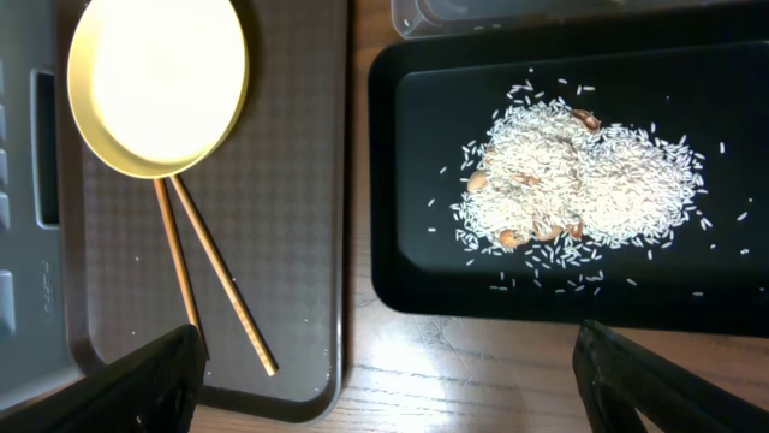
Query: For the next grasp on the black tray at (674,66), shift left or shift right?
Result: right
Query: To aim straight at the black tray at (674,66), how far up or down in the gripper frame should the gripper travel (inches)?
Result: up 2.1 inches
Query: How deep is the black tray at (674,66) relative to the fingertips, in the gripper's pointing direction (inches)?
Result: 7.8 inches
